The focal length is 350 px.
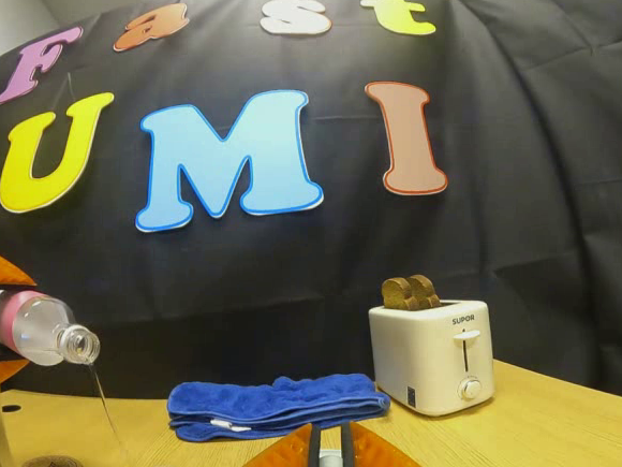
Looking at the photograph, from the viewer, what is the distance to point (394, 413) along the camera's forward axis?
0.418 metres

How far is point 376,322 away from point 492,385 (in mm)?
229

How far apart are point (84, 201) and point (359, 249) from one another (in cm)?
61.6

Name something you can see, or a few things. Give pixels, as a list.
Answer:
- lid (331,466)

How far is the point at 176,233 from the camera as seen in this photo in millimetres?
646

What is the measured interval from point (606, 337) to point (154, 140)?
103.7 centimetres

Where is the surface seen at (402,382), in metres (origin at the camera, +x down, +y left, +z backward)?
(0.239, -0.131, -0.434)

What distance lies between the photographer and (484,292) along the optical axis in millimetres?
663

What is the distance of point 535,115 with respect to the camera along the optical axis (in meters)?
0.626

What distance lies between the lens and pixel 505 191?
2.222ft

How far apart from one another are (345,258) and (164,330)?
391 mm

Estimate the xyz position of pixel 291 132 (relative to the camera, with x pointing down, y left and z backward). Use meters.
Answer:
(-0.248, 0.044, -0.714)

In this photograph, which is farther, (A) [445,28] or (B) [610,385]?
(A) [445,28]

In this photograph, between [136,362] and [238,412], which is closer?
[238,412]

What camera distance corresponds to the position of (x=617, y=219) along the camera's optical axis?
0.439 metres

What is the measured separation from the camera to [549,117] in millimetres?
590

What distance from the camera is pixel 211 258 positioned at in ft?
2.096

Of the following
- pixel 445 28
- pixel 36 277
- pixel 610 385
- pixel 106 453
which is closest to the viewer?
pixel 106 453
